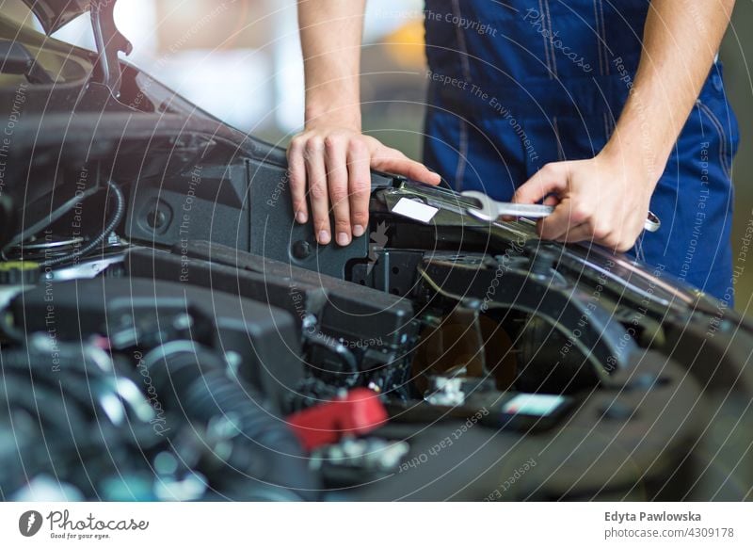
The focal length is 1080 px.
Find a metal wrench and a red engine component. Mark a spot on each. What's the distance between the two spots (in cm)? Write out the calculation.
Metal wrench: pixel (525, 209), depth ≈ 103.9 cm
Red engine component: pixel (339, 419), depth ≈ 96.0 cm
Offset across the image ≈ 26.1 cm
Depth offset = 103.9 − 96.0 = 7.9 cm
Distance = √(offset across the image² + depth offset²) = √(26.1² + 7.9²) = 27.3 cm
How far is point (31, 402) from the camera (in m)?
0.894
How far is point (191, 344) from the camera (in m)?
0.913
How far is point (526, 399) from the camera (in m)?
1.040
